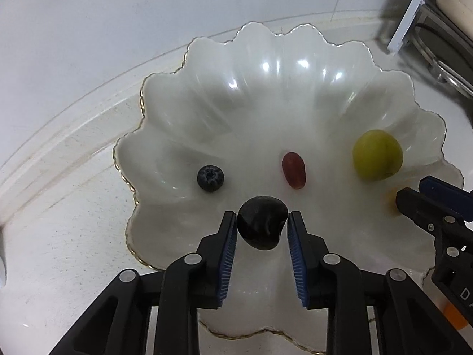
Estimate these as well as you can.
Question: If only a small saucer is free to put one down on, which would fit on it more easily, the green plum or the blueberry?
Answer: The blueberry

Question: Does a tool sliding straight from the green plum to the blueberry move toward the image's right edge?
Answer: No

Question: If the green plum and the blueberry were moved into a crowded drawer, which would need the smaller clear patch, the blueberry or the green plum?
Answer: The blueberry

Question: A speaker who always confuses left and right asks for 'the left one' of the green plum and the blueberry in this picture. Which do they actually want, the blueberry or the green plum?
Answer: The green plum

